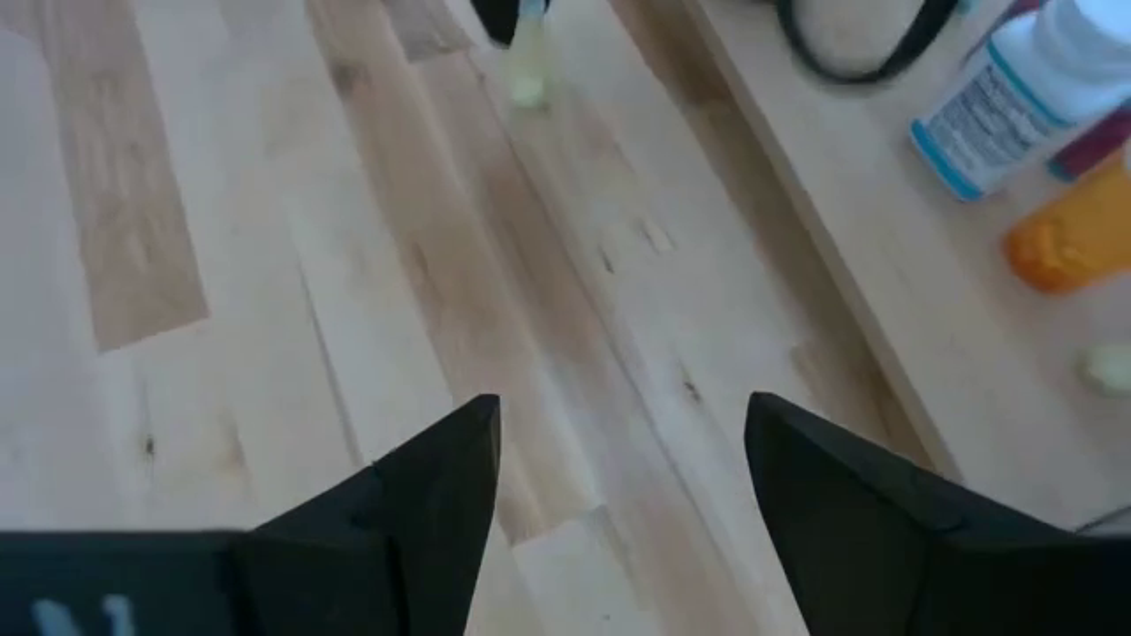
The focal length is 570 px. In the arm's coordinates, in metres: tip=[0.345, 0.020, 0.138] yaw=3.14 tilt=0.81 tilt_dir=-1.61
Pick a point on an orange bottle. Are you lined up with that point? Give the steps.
Orange bottle: pixel (1078, 230)
Spot straight below the gripper: (584, 517)
Offset right in the image ≈ 0.199 m
Offset up in the image ≈ 0.104 m
Image right, in the arm's axes = (cos(yaw), sin(yaw)) = (cos(3.14), sin(3.14)) = (-1.000, 0.002)
Image up, in the arm's axes = (-sin(yaw), cos(yaw)) = (-0.002, -1.000)
Move = offset right * image right + offset up * image up = 0.199 * (-1.000, 0.002) + 0.104 * (-0.002, -1.000) = (-0.199, -0.104) m
New position = tip + move = (0.345, 0.020) + (-0.199, -0.104) = (0.146, -0.084) m
Length of the move = sqrt((-0.199)^2 + (-0.104)^2) = 0.225 m
Lined up (within 0.02 m)? 0.225 >= 0.02, so no
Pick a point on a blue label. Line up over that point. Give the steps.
Blue label: pixel (1015, 89)
Spot straight below the gripper: (584, 517)
Offset right in the image ≈ 0.167 m
Offset up in the image ≈ 0.152 m
Image right, in the arm's axes = (cos(yaw), sin(yaw)) = (cos(3.14), sin(3.14)) = (-1.000, 0.002)
Image up, in the arm's axes = (-sin(yaw), cos(yaw)) = (-0.002, -1.000)
Move = offset right * image right + offset up * image up = 0.167 * (-1.000, 0.002) + 0.152 * (-0.002, -1.000) = (-0.167, -0.152) m
New position = tip + move = (0.345, 0.020) + (-0.167, -0.152) = (0.178, -0.132) m
Length of the move = sqrt((-0.167)^2 + (-0.152)^2) = 0.226 m
Already lined up (within 0.02 m)? 0.226 >= 0.02, so no
